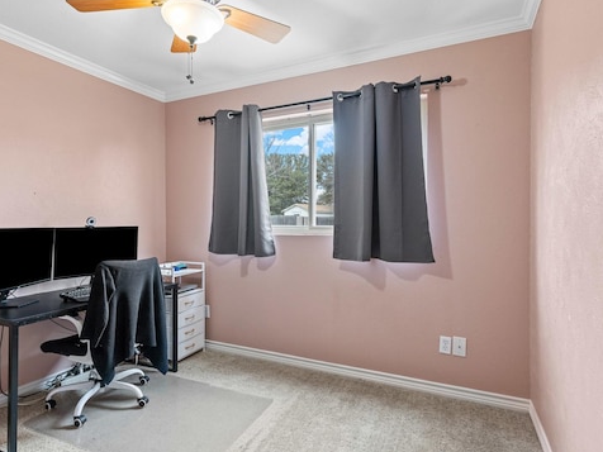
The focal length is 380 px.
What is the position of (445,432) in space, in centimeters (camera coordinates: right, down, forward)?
(81, 116, 221)

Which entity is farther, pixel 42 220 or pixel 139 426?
pixel 42 220

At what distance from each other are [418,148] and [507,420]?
175cm

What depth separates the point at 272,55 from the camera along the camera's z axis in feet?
9.34

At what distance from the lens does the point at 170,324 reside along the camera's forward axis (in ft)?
10.1

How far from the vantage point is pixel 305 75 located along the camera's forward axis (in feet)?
10.0

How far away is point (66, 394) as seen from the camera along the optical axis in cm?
258

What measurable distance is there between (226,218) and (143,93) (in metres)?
1.47

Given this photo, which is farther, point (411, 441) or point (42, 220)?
point (42, 220)

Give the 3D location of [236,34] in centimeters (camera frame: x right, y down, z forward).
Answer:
(-45, -131, 250)

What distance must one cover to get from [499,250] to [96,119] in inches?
125

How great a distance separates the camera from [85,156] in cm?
294

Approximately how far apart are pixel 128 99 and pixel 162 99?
1.37 ft

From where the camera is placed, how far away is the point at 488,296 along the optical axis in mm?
2513

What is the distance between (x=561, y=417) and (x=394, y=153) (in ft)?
5.51

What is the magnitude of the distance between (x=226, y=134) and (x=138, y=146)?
0.87m

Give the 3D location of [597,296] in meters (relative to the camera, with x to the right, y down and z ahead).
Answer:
(0.96, 0.23, 1.28)

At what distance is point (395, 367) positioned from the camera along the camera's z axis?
279 centimetres

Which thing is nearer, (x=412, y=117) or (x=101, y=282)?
(x=101, y=282)

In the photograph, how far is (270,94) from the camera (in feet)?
10.5

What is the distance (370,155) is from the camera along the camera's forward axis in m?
2.67
